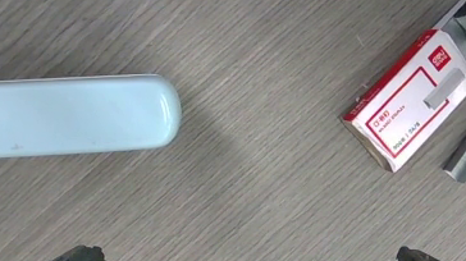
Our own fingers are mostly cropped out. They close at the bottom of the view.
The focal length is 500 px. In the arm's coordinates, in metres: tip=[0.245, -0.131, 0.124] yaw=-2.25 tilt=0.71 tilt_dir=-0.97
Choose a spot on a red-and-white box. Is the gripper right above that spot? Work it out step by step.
Red-and-white box: at (416, 96)
Spot straight below the gripper: (197, 189)
Offset right in the image ≈ 0.114 m
Offset up in the image ≈ 0.047 m
Image right, in the arm's axes = (cos(yaw), sin(yaw)) = (cos(-2.25), sin(-2.25)) = (-0.628, -0.778)
Image up, in the arm's axes = (-sin(yaw), cos(yaw)) = (0.778, -0.628)
Move = offset right × image right + offset up × image up = 0.114 × (-0.628, -0.778) + 0.047 × (0.778, -0.628) = (-0.035, -0.118) m
Goal = tip + move = (0.245, -0.131) + (-0.035, -0.118) = (0.210, -0.249) m
Distance to move = √((-0.035)² + (-0.118)²) = 0.123 m
Lined up (within 0.02 m)? 0.123 ≥ 0.02, so no
